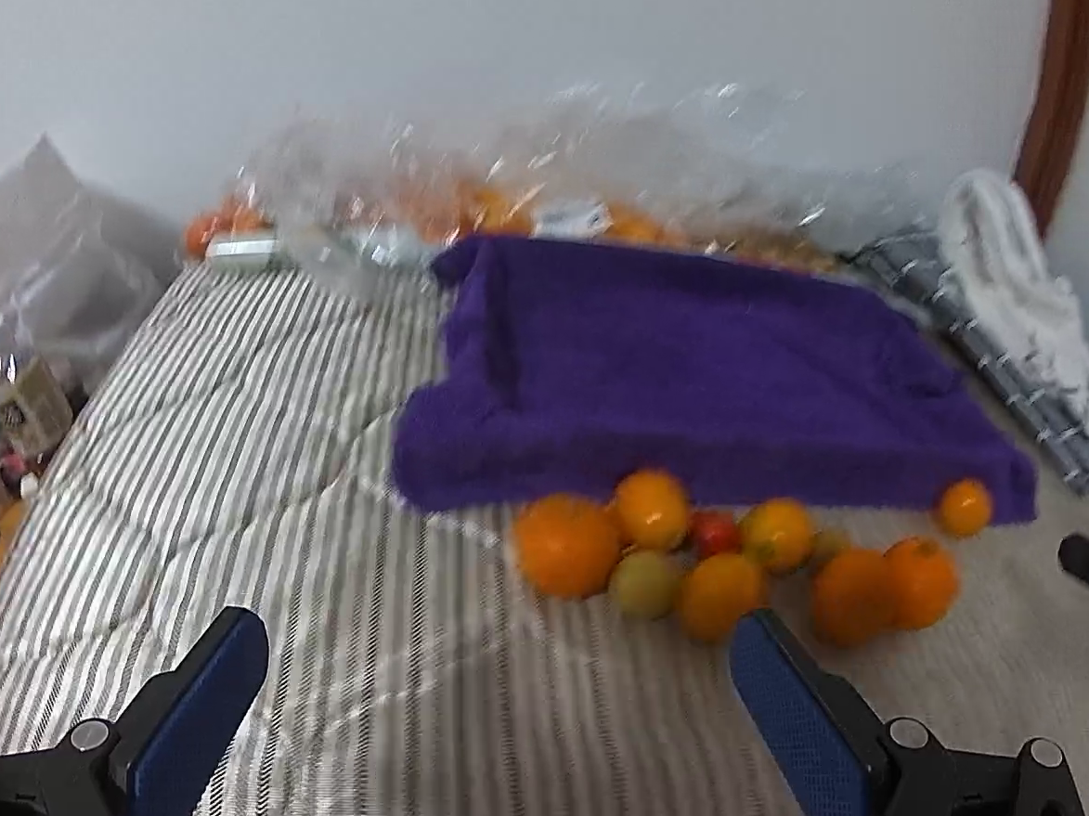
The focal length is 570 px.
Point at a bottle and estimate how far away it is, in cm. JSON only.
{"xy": [32, 412], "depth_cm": 33.0}
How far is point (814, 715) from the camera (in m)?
0.07
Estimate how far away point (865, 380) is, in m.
0.34
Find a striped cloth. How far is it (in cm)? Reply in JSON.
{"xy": [475, 794], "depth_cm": 15.4}
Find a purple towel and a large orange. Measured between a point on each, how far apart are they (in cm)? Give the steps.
Purple towel: pixel (594, 362), depth ≈ 32.4 cm
Large orange: pixel (568, 546), depth ≈ 20.1 cm
Offset in the image plane ≈ 8.9 cm
Depth offset = 32.4 - 20.1 = 12.3 cm
Straight-line distance = √(offset in the image plane² + depth offset²) = √(8.9² + 12.3²) = 15.2 cm
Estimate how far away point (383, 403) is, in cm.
29.2
